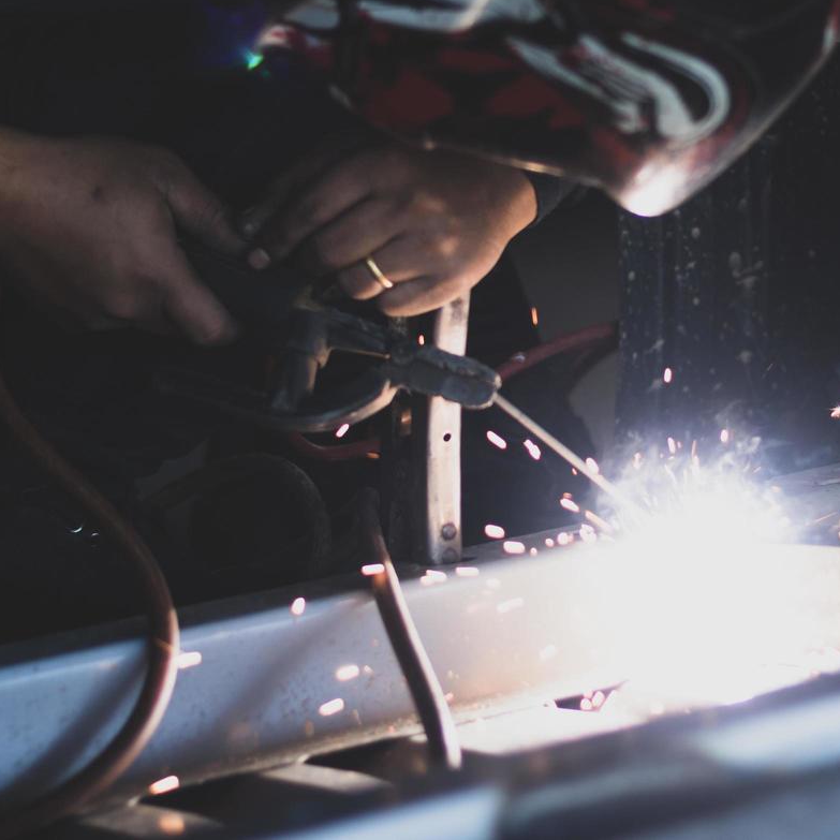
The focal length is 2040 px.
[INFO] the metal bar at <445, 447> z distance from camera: 1.07 meters
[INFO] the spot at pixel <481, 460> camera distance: 1.42 meters
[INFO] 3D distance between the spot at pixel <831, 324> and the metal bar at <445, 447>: 0.34 meters
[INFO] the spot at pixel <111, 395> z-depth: 1.19 meters
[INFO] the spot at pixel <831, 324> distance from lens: 1.30 meters
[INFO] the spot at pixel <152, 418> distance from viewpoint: 1.22 meters
